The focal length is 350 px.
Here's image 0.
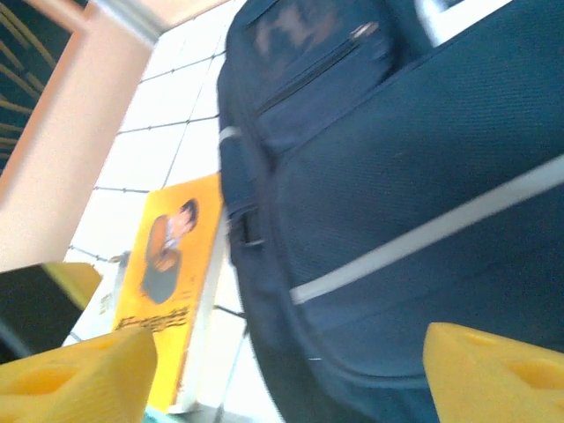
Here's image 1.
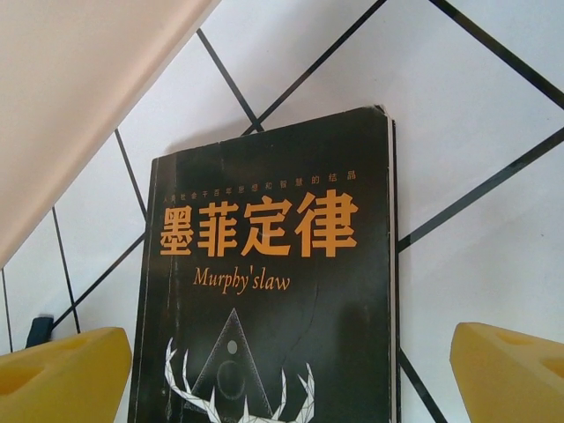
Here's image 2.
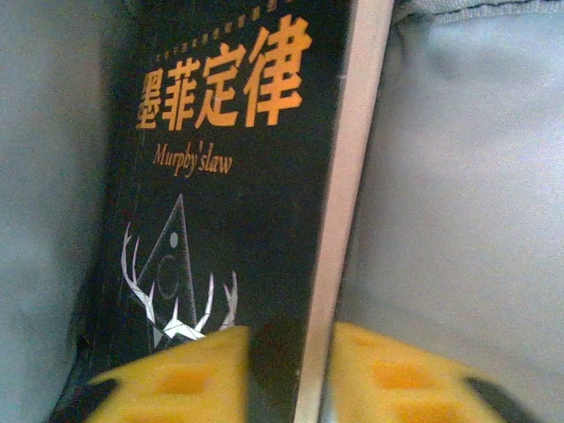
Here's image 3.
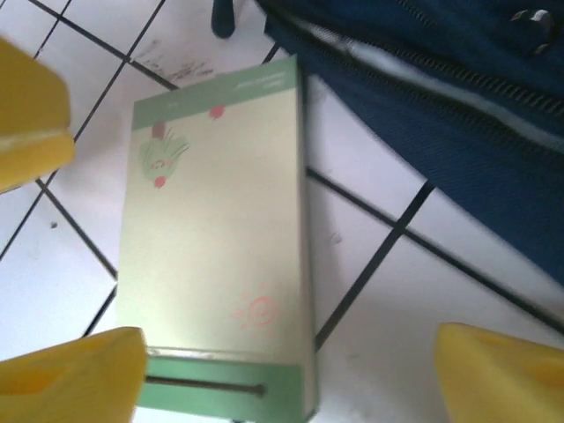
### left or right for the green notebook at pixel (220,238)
left

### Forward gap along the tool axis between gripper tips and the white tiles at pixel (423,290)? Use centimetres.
3.0 cm

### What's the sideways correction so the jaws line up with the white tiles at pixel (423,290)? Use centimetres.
right by 4.8 cm

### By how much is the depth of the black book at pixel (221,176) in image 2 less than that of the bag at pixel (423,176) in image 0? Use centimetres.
5.7 cm

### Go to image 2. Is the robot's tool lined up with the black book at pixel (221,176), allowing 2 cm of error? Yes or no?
no

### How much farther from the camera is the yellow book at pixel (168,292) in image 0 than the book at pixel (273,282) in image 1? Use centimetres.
17.0 cm

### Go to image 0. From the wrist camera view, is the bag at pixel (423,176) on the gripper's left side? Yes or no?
no

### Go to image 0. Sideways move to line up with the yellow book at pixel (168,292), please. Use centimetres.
left by 10.8 cm

